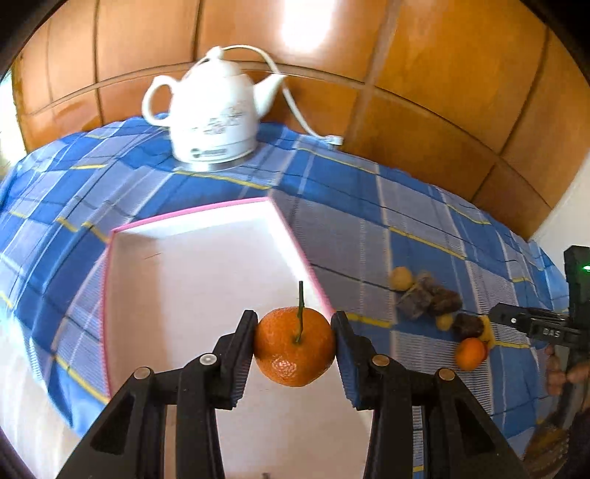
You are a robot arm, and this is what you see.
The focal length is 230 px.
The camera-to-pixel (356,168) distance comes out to 16 inches.
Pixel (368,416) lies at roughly 6 inches from the camera.
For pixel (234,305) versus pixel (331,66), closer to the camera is pixel (234,305).
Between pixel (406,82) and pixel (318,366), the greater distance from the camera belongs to pixel (406,82).
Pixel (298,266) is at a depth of 8 inches.
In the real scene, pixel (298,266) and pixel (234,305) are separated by 3 inches, point to point.
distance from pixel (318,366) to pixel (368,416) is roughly 4 inches
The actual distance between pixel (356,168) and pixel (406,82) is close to 9 inches.
